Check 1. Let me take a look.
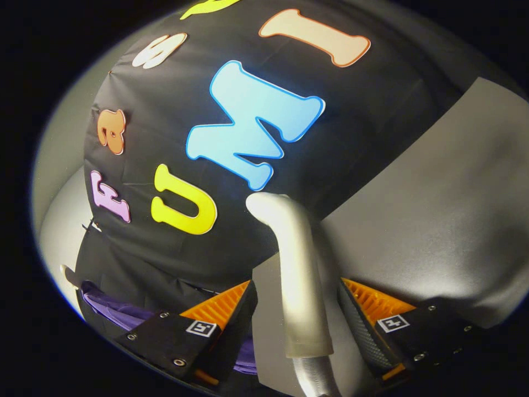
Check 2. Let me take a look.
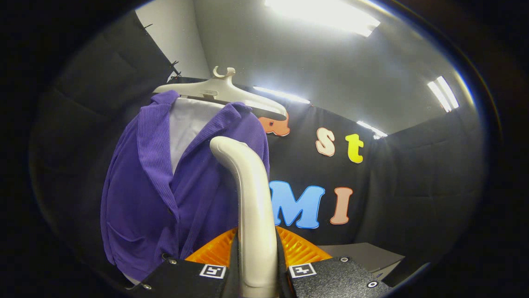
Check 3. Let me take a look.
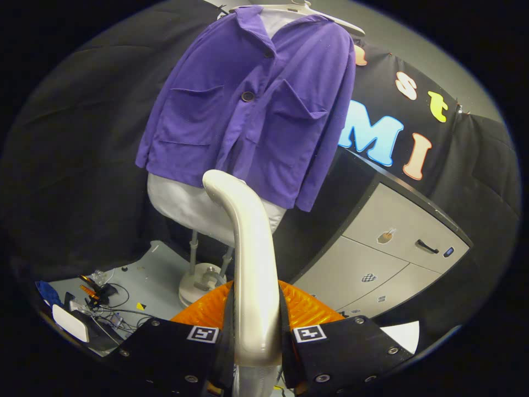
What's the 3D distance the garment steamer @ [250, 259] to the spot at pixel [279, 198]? 21.6 centimetres
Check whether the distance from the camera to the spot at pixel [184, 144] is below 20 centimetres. no
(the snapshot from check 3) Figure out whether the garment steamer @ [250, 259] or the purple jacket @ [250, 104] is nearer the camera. the garment steamer
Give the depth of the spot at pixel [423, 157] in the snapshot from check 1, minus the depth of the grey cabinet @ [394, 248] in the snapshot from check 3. -20.2 centimetres
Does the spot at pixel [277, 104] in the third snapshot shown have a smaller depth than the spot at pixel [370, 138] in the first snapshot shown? yes
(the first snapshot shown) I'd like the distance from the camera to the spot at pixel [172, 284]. 88.5 centimetres
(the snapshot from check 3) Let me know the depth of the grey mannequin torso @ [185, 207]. 35.3 centimetres
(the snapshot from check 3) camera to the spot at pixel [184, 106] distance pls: 28.1 centimetres
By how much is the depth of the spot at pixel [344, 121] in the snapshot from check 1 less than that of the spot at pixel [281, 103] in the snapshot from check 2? 70.1 centimetres
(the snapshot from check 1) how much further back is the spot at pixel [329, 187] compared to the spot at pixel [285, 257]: 36.6 centimetres
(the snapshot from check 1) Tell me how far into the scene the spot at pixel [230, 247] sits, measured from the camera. 77.0 centimetres
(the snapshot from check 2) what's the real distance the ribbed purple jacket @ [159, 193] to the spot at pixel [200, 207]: 7.6 centimetres
